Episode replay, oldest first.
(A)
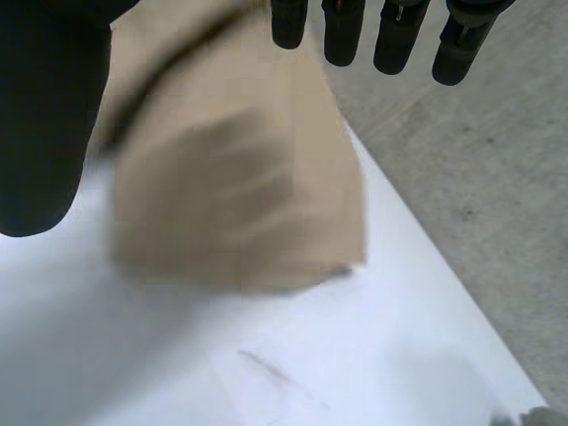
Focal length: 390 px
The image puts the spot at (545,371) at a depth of 60.9 centimeters.
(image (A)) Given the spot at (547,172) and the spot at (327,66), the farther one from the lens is the spot at (327,66).
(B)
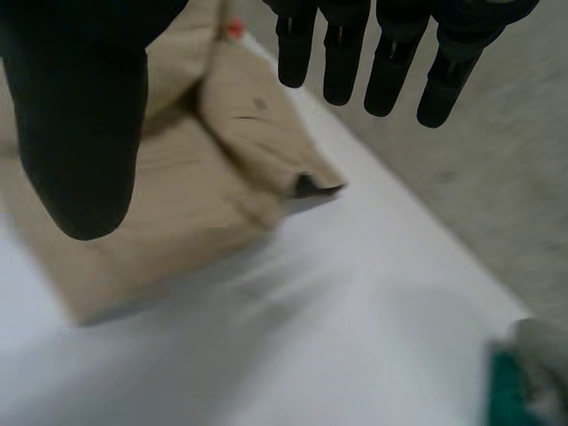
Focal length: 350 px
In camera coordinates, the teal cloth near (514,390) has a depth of 30.4 centimeters.
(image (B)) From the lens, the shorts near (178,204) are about 28.2 centimeters away.
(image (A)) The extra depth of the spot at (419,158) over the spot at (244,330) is 42.8 centimeters.
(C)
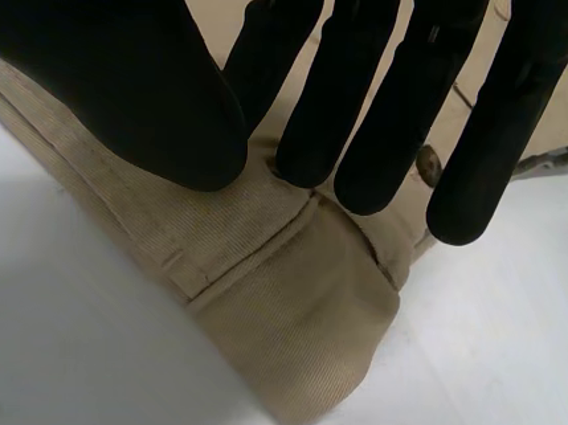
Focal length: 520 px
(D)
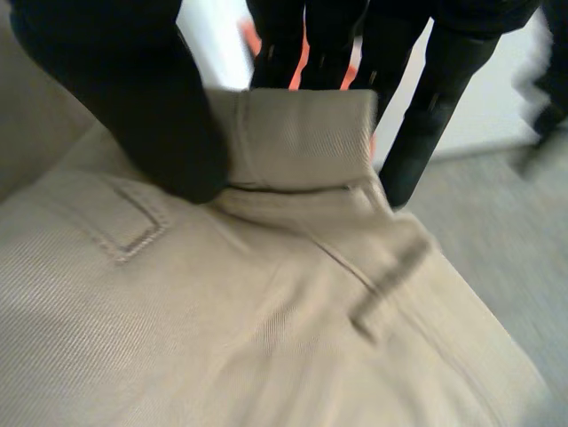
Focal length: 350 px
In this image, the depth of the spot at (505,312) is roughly 57.9 centimeters.
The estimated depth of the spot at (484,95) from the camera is 75.6 centimeters.
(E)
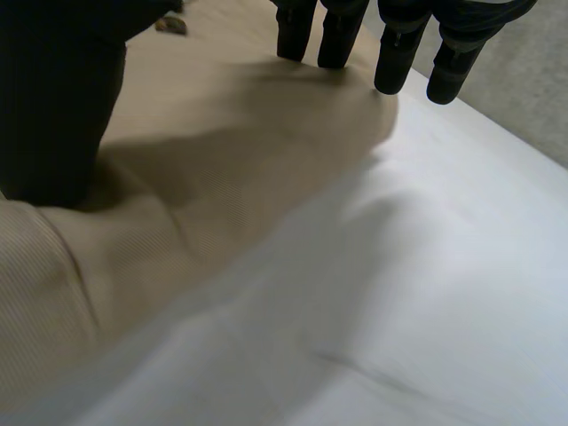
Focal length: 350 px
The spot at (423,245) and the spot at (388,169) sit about 7.2 centimeters from each other.
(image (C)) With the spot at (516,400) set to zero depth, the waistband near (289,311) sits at -4.6 centimeters.
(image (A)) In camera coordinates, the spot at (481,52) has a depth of 61.4 centimeters.
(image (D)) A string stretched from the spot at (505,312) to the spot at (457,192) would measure 28.2 centimeters.
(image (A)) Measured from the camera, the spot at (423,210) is 68.4 centimeters away.
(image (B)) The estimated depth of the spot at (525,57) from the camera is 55.0 centimeters.
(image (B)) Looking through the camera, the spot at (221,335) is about 22.3 centimeters away.
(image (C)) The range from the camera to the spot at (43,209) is 12.9 centimeters.
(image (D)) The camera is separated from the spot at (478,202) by 72.9 centimeters.
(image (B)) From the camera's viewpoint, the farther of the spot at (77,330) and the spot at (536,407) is the spot at (536,407).
